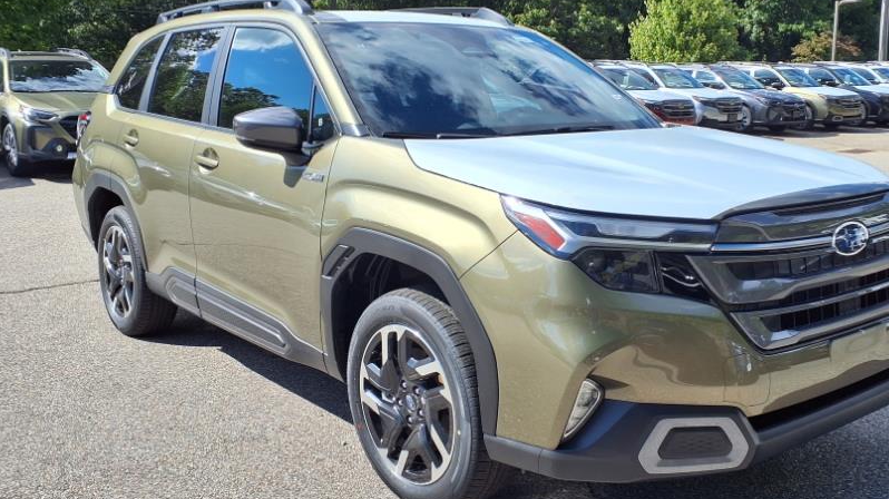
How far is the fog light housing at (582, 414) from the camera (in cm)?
230.1
